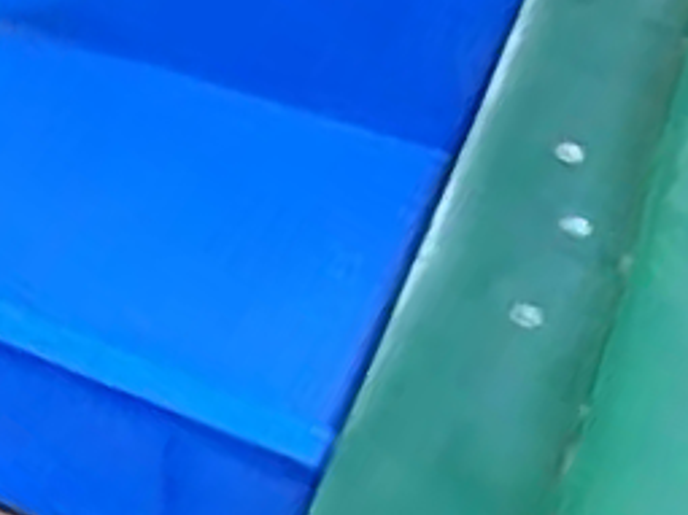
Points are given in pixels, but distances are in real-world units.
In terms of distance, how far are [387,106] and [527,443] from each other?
58.1cm

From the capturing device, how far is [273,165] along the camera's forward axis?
0.981 meters

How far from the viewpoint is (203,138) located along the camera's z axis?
3.294ft

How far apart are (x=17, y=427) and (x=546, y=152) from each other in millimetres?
352

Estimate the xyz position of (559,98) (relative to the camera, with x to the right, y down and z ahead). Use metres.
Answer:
(0.063, -0.048, 0.475)

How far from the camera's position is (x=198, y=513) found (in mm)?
699

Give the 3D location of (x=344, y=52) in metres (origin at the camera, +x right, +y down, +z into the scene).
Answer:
(-0.001, -0.126, 0.947)

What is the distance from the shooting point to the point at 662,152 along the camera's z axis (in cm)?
44.9

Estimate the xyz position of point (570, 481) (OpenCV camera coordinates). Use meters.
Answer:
(0.051, 0.051, 0.373)

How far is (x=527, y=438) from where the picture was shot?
381 mm

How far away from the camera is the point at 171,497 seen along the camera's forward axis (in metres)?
0.699

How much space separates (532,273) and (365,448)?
0.250ft

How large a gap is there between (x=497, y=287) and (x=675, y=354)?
0.150ft

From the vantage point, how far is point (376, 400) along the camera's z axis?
0.386m

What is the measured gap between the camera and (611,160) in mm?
450

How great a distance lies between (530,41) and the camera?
50.1cm
